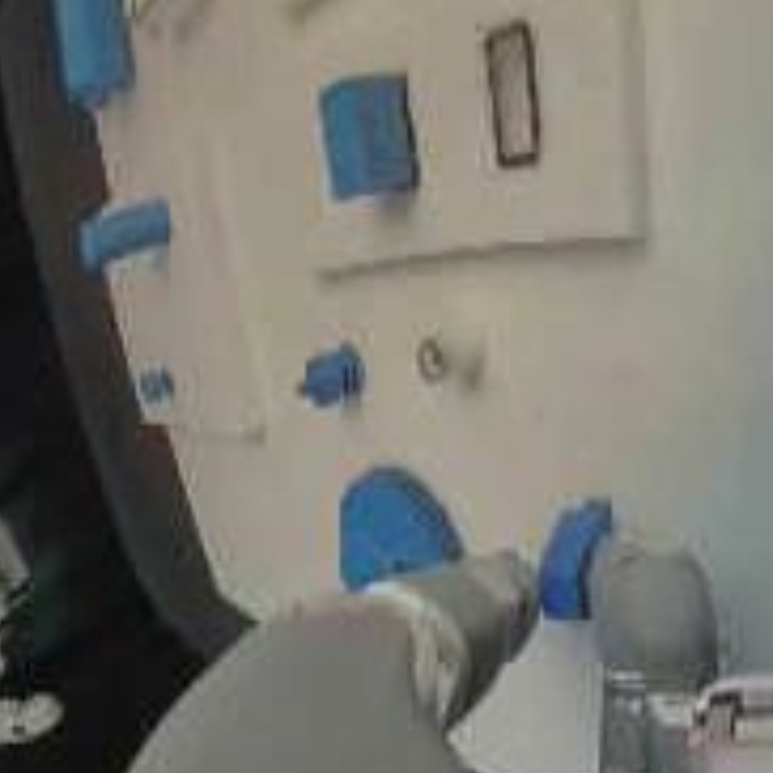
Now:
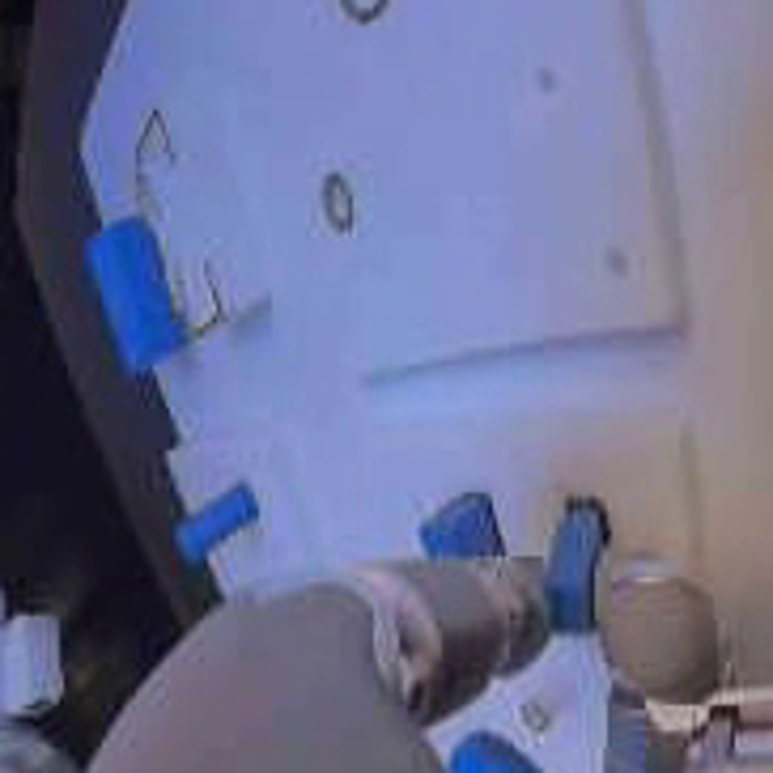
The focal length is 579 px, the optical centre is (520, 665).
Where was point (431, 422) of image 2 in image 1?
[354, 28]
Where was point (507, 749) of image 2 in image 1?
[402, 476]
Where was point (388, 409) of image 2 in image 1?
[314, 38]
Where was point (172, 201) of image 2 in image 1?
out of view
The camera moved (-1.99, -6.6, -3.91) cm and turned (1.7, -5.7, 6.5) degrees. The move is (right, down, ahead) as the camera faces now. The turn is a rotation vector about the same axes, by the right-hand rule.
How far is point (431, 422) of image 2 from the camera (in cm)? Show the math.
Same point in image 1: (354, 28)
Lens distortion: too large to triangulate
Depth ≈ 15.6 cm
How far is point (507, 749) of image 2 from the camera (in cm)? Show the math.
Same point in image 1: (402, 476)
Lens distortion: too large to triangulate
Depth ≈ 22.4 cm
